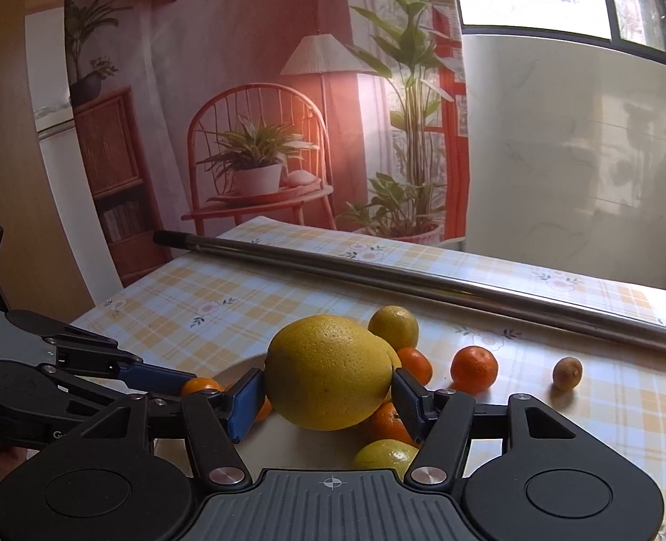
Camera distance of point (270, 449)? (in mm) 218 mm
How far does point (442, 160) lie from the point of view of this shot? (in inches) 42.2 in
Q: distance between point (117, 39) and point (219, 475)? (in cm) 111.5 cm
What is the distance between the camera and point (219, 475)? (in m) 0.053 m
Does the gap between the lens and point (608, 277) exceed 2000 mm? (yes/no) no
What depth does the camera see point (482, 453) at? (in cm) 19.4 cm
